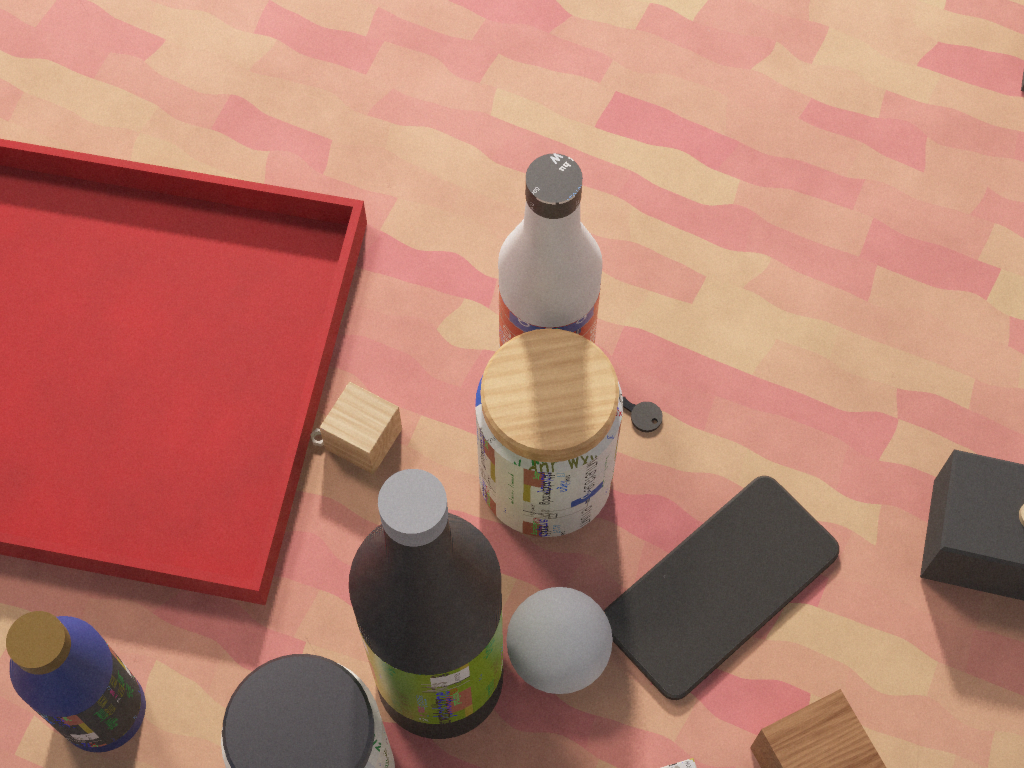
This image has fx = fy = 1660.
is the block near 361,427 further away than 400 mm from cam
[1] No [2] Yes

[2] Yes

Camera distance of the ball near 559,640?
[1] 1700 mm [2] 942 mm

[2] 942 mm

What is the distance between the camera and the bottle near 429,610?
[1] 788 mm [2] 2873 mm [3] 1213 mm [4] 1867 mm

[1] 788 mm

Give an estimate of the distance between pixel 321,58 and the phone near 720,586.
[1] 694 mm [2] 471 mm

[2] 471 mm

what's the gap in depth from the phone near 720,586 to pixel 892,53
[1] 266 mm [2] 170 mm

[2] 170 mm

Distance of pixel 397,763 relative to the block near 361,427?
[1] 65 mm [2] 203 mm [3] 115 mm

[2] 203 mm

